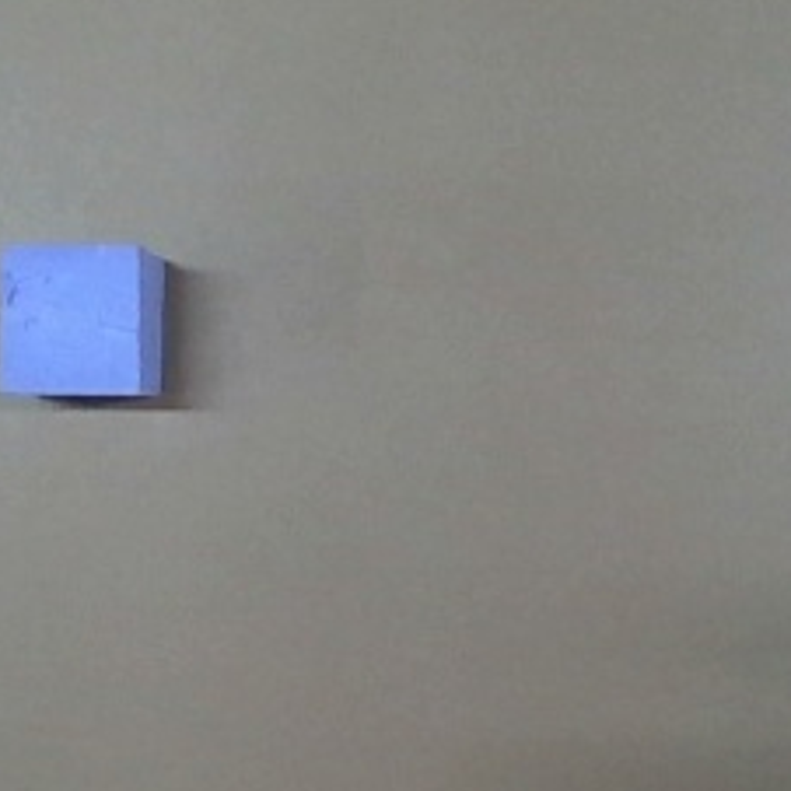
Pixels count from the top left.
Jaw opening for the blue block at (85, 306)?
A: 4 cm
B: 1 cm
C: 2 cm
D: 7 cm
D: 7 cm

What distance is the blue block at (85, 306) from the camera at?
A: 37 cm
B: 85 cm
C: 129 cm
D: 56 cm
D: 56 cm

